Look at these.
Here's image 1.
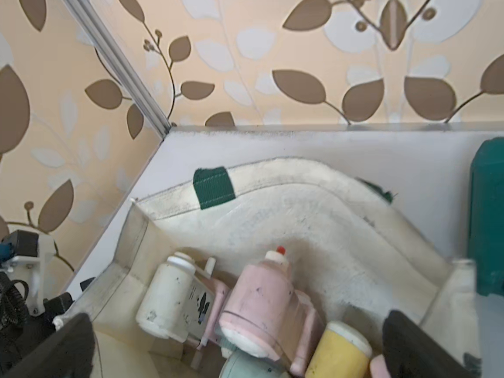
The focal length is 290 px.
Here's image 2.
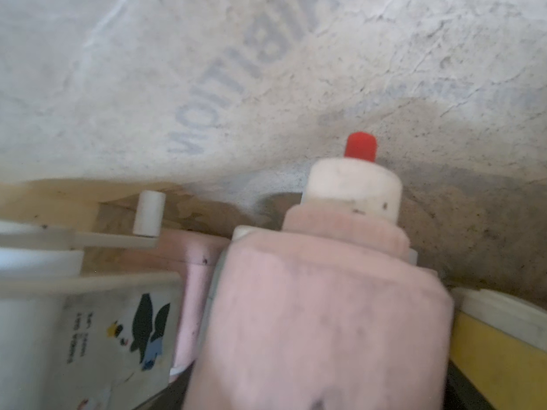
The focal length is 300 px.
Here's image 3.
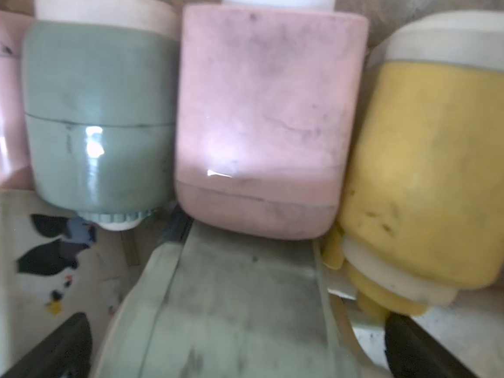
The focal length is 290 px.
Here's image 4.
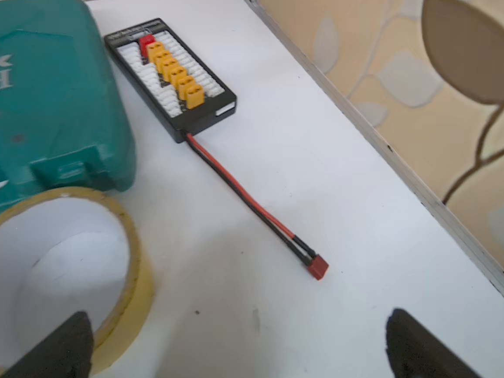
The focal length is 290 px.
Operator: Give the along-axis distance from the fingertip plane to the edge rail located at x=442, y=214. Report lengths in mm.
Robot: roughly 163 millimetres
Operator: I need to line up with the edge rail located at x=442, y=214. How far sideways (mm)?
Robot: right 197 millimetres
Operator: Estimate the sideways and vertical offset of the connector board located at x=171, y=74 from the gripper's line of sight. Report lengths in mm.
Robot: left 56 millimetres; up 36 millimetres
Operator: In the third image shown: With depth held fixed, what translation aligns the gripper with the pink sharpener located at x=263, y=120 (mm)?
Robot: right 9 millimetres; up 62 millimetres
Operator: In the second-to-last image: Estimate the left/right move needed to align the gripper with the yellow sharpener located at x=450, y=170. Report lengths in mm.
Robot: right 55 millimetres
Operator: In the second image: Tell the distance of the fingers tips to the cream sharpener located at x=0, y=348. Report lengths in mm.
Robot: roughly 83 millimetres
